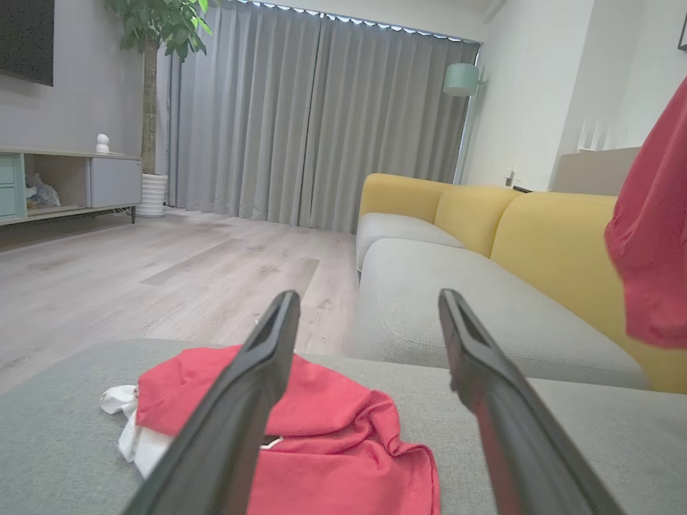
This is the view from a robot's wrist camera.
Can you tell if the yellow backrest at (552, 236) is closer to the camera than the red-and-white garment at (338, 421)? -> No.
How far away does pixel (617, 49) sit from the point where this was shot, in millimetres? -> 1622 millimetres.
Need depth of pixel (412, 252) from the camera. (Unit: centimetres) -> 127.6 centimetres.
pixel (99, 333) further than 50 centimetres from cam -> Yes.
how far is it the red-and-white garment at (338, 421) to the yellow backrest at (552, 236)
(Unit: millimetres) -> 1154 millimetres.
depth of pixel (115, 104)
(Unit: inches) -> 110.9 inches.
